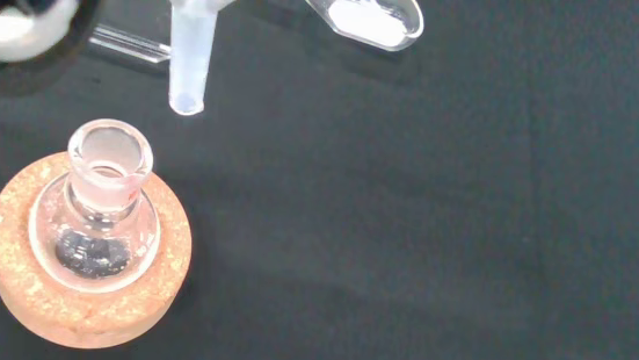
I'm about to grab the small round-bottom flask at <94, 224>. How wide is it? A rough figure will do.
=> 5 cm.
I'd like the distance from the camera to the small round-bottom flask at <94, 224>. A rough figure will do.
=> 26 cm.
